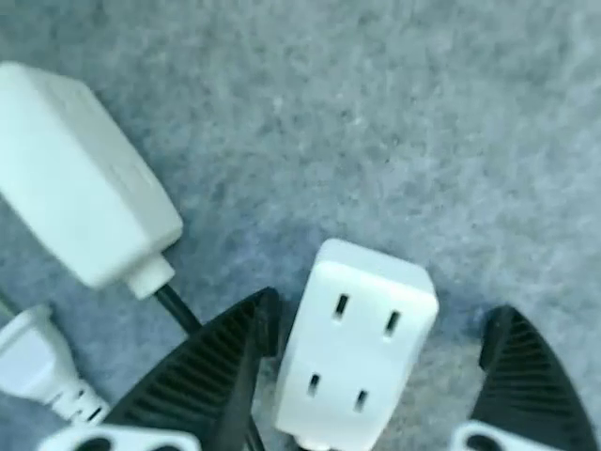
> From where this photo was taken, how far away is the socket at 357,361?
0.097 m
> What's the camera depth reading for point 69,203?
0.093 m
> What's the distance to point 424,82 from the camera position?
0.102 m
> Measured from the camera, is point 553,383 farther than point 447,378?
Nope
> From this vantage point, how far off is point 515,115?
0.101 m
> What's the z-distance of point 551,278 from the camera?
0.107 m
> distance from camera to point 439,258?
0.109 m
